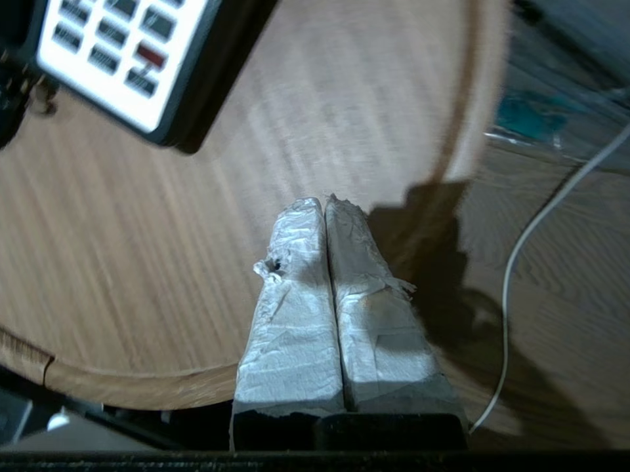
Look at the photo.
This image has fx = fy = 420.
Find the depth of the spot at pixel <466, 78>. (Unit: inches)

Approximately 7.7 inches.

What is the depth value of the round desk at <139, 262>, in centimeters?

Approximately 23.6 centimeters.

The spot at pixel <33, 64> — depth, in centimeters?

Approximately 19.7 centimeters.

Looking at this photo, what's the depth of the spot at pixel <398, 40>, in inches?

Approximately 7.9 inches.

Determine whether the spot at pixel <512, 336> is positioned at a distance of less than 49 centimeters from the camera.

No.

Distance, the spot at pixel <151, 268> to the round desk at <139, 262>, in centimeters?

Approximately 0.8 centimeters.

